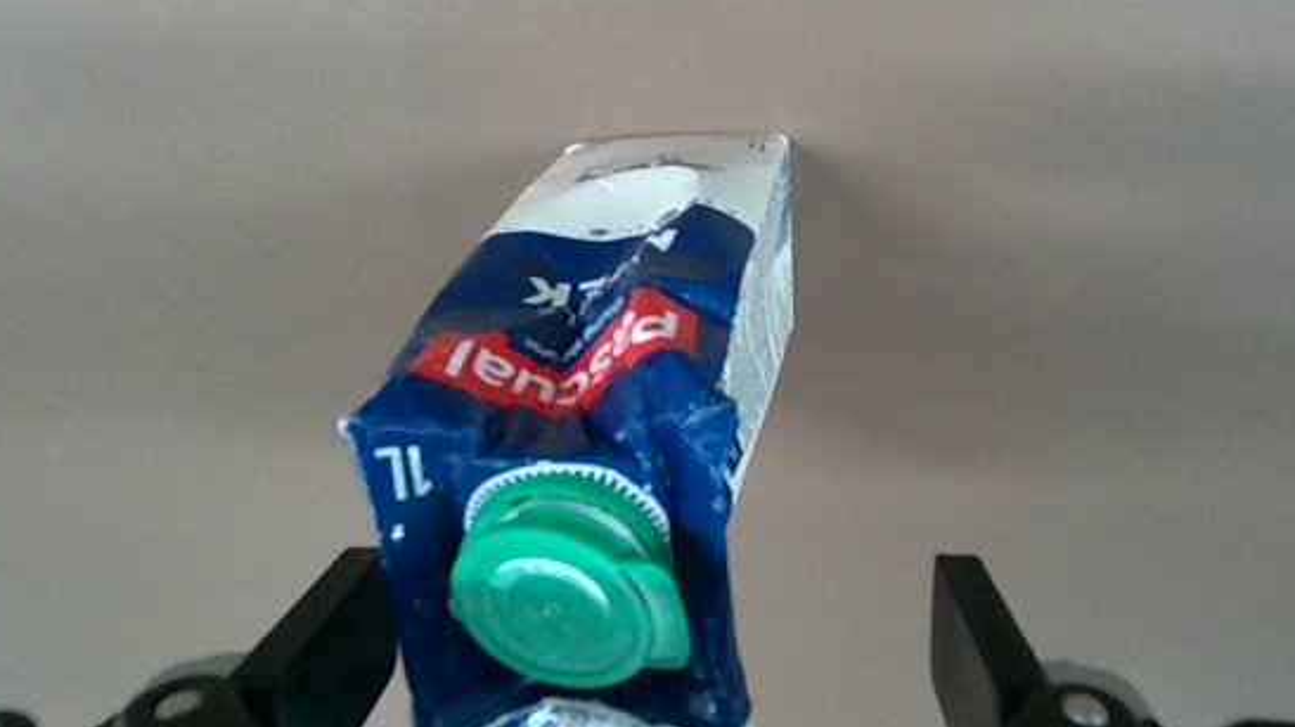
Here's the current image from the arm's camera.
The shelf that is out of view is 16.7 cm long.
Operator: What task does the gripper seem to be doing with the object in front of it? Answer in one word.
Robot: Grasping
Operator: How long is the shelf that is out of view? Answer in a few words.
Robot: 16.7 cm
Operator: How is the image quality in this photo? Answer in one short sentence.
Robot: The image is slightly soft and grainy, but the main object is easy to make out.
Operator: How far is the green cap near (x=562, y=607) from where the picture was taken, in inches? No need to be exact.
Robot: about 5 in
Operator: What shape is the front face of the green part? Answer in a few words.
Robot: Round, with a small tab
